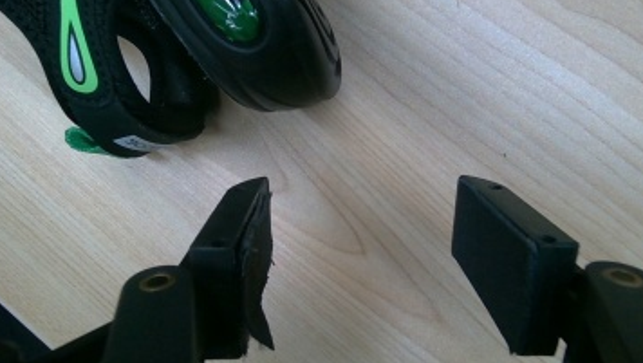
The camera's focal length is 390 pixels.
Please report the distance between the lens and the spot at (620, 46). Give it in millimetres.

145 millimetres.

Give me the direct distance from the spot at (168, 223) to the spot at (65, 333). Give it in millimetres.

67 millimetres.

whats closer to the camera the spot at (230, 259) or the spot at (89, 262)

The spot at (230, 259).

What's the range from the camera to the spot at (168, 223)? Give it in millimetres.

163 millimetres.

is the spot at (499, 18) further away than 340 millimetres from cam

No.

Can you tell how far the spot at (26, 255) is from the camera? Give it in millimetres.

169 millimetres.

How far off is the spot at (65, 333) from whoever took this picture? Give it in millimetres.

169 millimetres.

